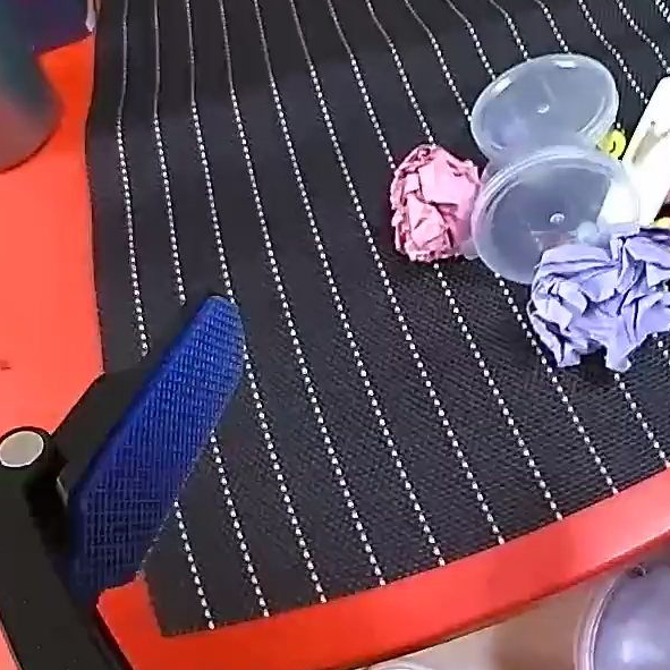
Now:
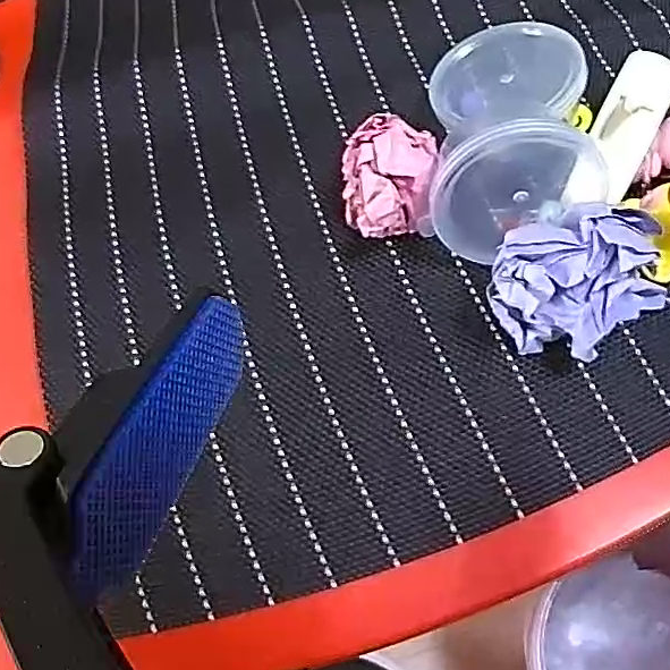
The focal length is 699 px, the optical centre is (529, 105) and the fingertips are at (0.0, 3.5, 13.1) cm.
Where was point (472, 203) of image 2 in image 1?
[512, 226]
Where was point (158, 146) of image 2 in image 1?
[216, 181]
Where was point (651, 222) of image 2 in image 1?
out of view
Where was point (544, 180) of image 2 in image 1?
[580, 203]
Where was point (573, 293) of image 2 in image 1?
[605, 307]
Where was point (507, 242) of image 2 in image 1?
[544, 261]
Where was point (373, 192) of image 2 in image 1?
[419, 218]
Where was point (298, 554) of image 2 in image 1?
[349, 555]
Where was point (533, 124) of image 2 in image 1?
[568, 151]
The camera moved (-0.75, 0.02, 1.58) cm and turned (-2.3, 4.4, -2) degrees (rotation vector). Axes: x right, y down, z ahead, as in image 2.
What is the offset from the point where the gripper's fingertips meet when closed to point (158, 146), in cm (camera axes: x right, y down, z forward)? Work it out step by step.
In image 1: (216, 181)
Lens distortion: too large to triangulate
Estimated depth ≈ 25.4 cm
Right of the camera ≈ -15.0 cm
Down from the camera ≈ 1.7 cm
From the fingertips = (right, down, depth) − fingertips = (-15.0, 1.7, 25.4) − (0.0, 3.5, 13.1) = (-15.0, -1.8, 12.3) cm
If I closed now, would that point be between the fingertips? no
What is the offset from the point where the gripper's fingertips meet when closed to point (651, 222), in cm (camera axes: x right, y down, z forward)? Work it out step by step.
In image 1: out of view, so can't triangulate
Estimated depth ≈ 21.2 cm
Right of the camera = (x − centre x) × depth ÷ focal length = (651 − 529) × 21.2 ÷ 699 = 3.7 cm
Down from the camera = (y − centre y) × depth ÷ focal length = (222 − 105) × 21.2 ÷ 699 = 3.5 cm
From the fingertips = (right, down, depth) − fingertips = (3.7, 3.5, 21.2) − (0.0, 3.5, 13.1) = (3.7, 0.0, 8.1) cm
If I closed now, would that point be between the fingertips? no
